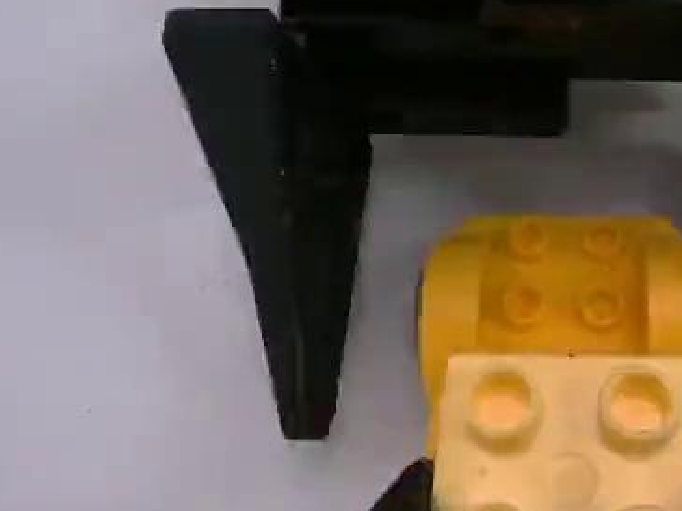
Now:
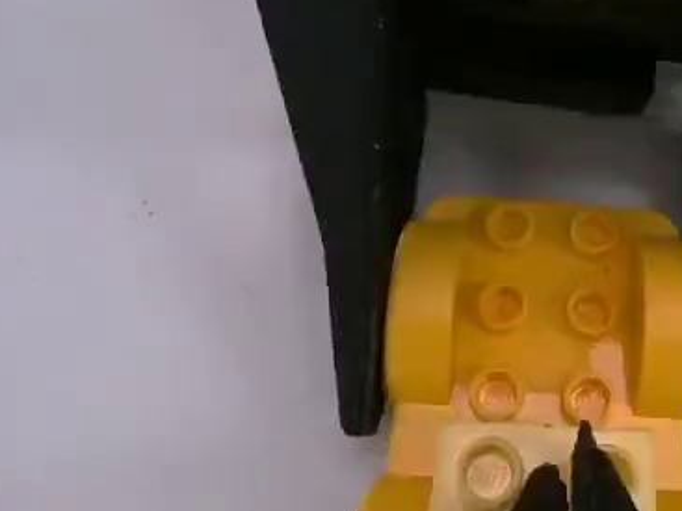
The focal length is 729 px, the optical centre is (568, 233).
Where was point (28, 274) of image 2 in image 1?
[135, 370]
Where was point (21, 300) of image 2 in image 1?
[131, 394]
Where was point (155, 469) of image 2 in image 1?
out of view
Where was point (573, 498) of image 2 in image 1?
on the gripper
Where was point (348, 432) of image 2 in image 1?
moved
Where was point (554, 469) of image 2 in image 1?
on the gripper
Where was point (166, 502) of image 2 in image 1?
out of view
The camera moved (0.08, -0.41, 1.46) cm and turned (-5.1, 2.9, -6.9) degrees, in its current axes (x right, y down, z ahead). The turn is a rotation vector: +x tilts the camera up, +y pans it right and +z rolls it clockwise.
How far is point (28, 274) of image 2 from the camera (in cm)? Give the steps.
Same point in image 1: (135, 370)
Lens distortion: too large to triangulate
Depth: about 15.0 cm
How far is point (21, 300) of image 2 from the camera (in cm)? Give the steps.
Same point in image 1: (131, 394)
Lens distortion: too large to triangulate
Depth: about 14.8 cm
